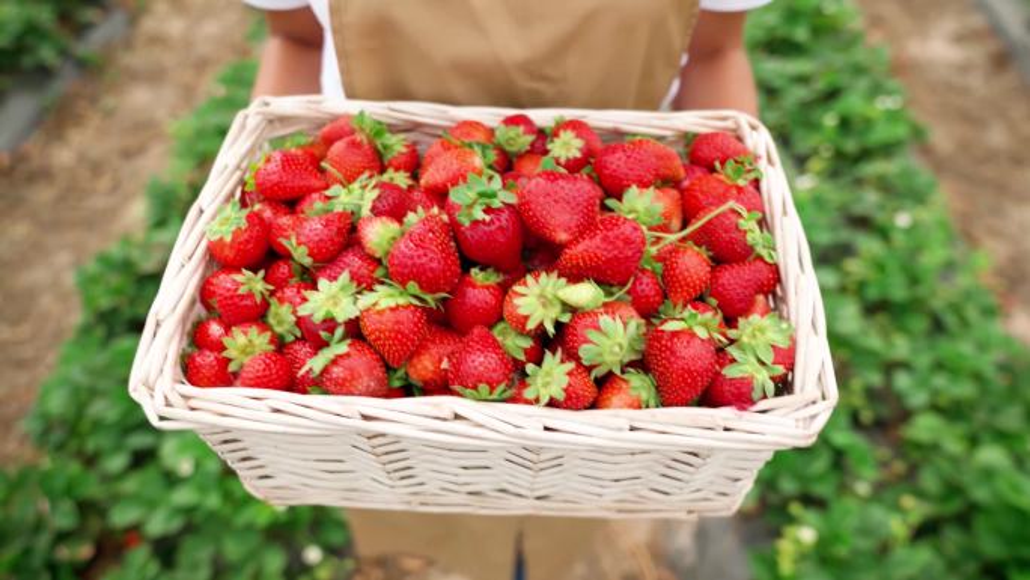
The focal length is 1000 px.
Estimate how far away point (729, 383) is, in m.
0.540
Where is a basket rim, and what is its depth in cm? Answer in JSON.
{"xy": [533, 416], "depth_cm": 51.3}
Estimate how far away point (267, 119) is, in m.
0.676
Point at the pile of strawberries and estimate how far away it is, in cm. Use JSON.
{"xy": [497, 271], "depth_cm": 58.8}
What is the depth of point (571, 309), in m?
0.563
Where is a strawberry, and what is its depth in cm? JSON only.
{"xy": [487, 222], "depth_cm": 56.4}
